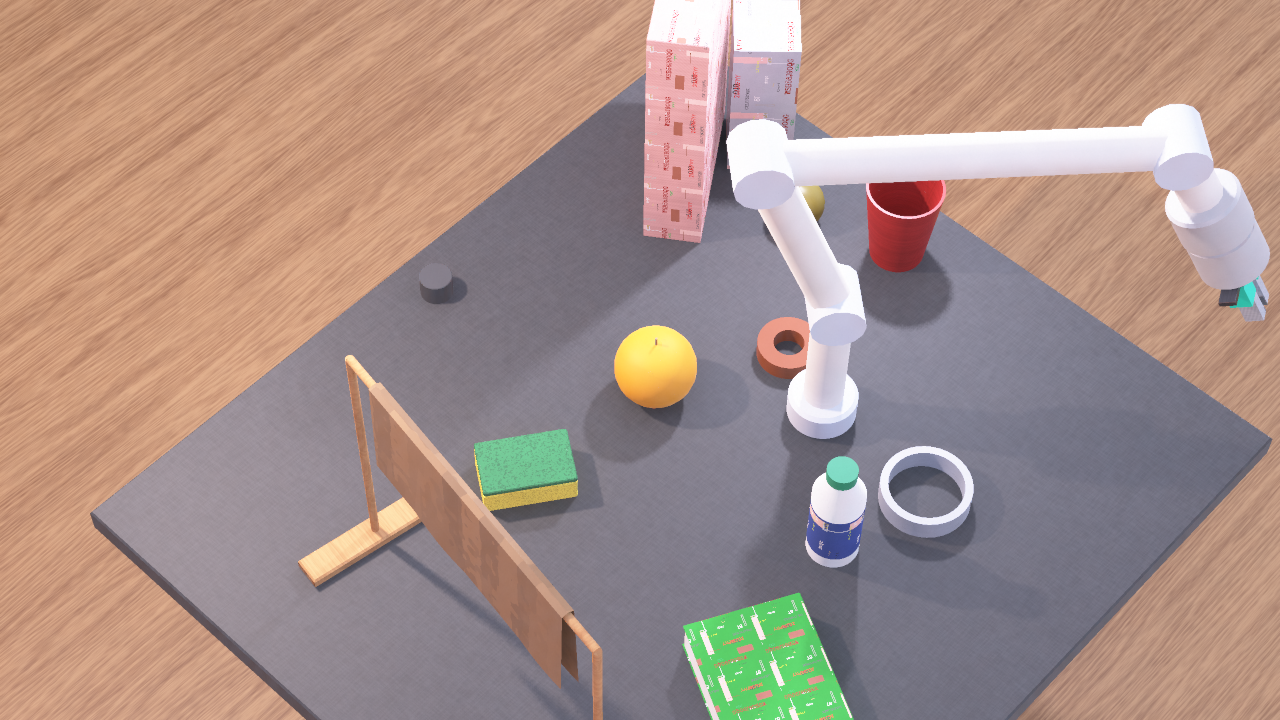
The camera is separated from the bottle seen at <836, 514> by 2.28 m.
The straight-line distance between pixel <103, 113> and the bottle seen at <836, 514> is 1.68 m.
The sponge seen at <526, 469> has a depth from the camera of 2.38 m.
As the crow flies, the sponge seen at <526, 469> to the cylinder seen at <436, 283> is 0.26 m.
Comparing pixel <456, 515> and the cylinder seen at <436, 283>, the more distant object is the cylinder seen at <436, 283>.
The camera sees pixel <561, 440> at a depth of 2.40 m.
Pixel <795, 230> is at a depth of 2.19 m.
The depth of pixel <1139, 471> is 2.42 m.
